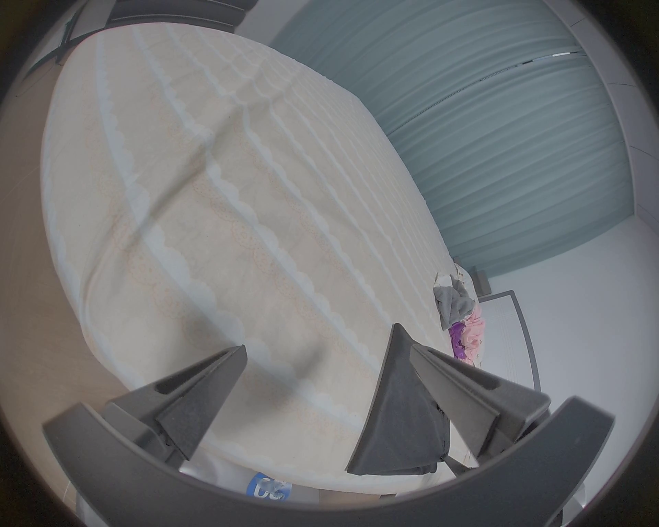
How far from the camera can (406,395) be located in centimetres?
21.8

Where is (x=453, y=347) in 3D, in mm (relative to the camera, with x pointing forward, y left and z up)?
(548, -469, -317)

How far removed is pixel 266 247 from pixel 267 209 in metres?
0.042

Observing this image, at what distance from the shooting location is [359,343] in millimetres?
203

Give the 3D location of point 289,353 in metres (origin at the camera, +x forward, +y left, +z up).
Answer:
(0.138, 0.033, -0.076)

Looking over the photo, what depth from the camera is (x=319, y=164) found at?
0.864 ft

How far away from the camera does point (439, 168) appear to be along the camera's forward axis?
1217mm

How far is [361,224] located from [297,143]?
168mm

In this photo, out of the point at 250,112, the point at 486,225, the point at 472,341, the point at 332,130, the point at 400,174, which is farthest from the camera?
the point at 486,225

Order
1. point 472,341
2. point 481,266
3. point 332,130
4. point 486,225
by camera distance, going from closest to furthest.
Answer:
1. point 332,130
2. point 472,341
3. point 486,225
4. point 481,266

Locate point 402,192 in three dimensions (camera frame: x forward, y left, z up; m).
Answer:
(0.627, -0.281, 0.272)

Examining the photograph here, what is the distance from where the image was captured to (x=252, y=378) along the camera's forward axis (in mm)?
110

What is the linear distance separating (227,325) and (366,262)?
208mm

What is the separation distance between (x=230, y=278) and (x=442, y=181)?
1.689 m

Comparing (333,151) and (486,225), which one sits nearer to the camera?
(333,151)

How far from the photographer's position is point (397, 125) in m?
1.166

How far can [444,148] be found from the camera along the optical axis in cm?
110.8

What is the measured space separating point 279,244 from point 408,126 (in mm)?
1608

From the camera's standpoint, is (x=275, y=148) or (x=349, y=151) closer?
(x=275, y=148)

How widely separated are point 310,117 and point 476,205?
5.268 feet

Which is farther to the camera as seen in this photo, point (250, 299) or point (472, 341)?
point (472, 341)

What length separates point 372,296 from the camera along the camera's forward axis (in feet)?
0.830

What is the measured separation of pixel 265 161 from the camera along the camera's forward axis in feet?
0.608
